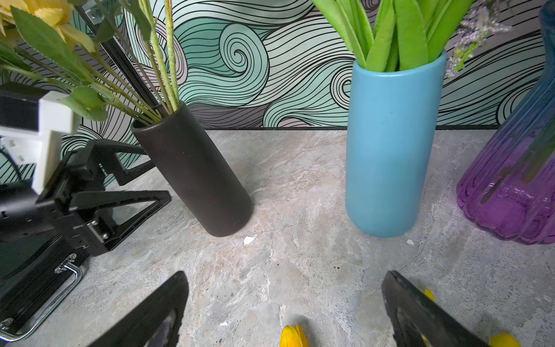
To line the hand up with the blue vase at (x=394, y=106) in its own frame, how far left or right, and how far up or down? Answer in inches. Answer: 3.8 inches to the right, 2.3 inches up
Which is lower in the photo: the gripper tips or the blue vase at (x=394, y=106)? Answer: The gripper tips
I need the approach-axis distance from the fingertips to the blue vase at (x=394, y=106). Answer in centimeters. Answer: Around 11.5 centimeters
